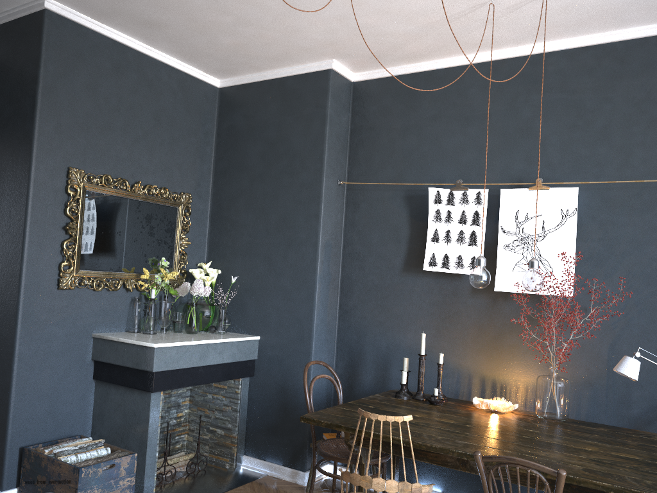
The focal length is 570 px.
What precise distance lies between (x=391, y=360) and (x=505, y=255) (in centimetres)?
110

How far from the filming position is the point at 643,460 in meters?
2.48

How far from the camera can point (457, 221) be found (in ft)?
12.2

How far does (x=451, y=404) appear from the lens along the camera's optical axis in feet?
11.2

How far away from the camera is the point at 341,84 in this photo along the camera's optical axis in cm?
422

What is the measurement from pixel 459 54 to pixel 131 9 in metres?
2.12

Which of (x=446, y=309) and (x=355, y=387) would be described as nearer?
(x=446, y=309)

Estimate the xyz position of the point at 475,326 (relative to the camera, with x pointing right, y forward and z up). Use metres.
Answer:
(0.96, 3.71, -0.46)

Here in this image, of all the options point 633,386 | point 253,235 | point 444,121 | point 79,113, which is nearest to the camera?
point 633,386

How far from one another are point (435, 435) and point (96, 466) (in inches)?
73.7

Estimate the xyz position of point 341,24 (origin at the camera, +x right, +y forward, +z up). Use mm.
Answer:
(77, 3512, 1425)

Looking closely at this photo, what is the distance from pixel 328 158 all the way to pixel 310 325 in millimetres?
1198

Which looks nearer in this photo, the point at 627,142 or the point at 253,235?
the point at 627,142

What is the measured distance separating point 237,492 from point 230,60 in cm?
303

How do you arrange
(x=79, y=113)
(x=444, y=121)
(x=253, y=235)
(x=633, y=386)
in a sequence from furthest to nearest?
(x=253, y=235) → (x=444, y=121) → (x=79, y=113) → (x=633, y=386)

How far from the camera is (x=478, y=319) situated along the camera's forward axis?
3700 mm

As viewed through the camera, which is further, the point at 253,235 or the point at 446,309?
the point at 253,235

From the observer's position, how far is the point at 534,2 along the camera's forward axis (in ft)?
10.2

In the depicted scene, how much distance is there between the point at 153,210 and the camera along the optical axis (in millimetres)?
4137

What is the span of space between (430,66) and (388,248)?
4.31 feet

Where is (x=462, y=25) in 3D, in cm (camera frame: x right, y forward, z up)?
(81, 341, 138)

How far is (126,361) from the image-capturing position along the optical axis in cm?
358

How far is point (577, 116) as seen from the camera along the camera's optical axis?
3.47 m
